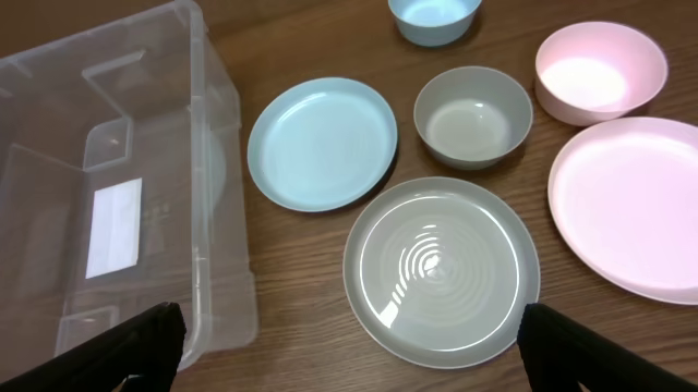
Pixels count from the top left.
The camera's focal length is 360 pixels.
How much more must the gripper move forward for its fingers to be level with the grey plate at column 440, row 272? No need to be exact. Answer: ~22 cm
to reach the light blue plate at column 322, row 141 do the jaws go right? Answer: No
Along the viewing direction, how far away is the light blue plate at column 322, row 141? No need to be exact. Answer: ~45 cm
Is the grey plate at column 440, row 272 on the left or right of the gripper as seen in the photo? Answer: Right
